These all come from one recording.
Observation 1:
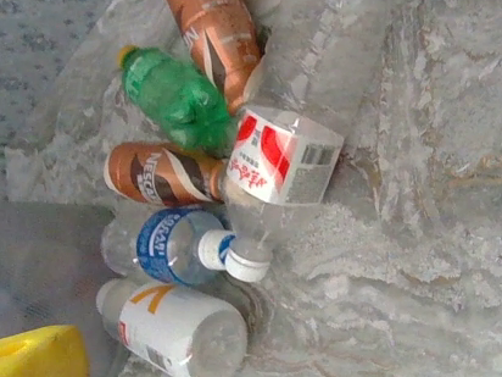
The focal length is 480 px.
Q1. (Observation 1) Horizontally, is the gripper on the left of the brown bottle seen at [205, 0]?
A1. no

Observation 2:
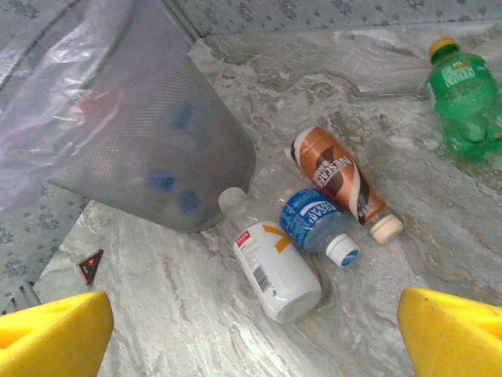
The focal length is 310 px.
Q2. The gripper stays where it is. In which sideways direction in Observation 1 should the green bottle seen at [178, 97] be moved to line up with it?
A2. right

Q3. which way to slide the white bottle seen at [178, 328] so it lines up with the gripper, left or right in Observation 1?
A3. right

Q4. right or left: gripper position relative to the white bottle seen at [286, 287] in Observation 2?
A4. left

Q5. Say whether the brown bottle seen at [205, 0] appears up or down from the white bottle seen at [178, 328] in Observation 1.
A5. up

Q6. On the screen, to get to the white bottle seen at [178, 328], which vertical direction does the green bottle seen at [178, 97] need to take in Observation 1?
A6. down

